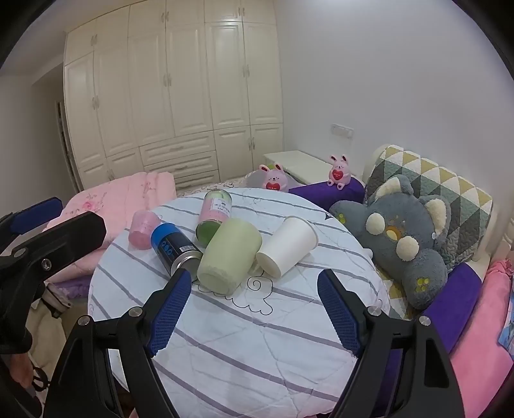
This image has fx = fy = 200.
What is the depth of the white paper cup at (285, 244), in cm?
31.3
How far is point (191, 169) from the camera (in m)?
1.99
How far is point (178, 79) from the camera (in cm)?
147.3
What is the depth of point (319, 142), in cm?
156.7
